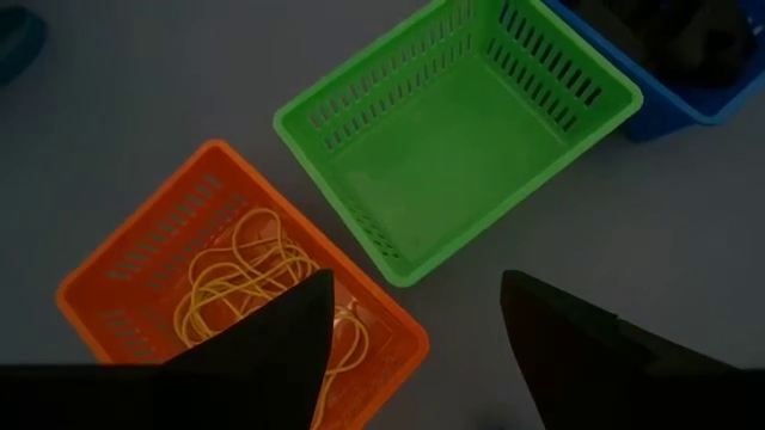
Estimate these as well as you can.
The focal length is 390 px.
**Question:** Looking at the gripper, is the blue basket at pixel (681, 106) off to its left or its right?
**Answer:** Right.

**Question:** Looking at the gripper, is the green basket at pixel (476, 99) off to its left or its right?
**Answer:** Right.

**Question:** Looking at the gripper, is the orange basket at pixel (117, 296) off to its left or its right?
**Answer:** Left.

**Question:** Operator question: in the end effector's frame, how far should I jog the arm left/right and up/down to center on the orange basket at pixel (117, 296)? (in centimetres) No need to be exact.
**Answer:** Left: 16 centimetres and down: 6 centimetres.

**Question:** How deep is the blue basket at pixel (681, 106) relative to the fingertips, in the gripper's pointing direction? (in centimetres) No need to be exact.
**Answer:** 9 centimetres.

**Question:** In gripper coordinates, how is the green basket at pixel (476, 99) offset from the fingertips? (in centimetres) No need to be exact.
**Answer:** Right: 5 centimetres, up: 4 centimetres and forward: 17 centimetres.

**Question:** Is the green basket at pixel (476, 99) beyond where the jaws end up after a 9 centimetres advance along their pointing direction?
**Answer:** Yes.

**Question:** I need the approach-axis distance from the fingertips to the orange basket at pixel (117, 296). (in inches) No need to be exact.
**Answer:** 4 inches.

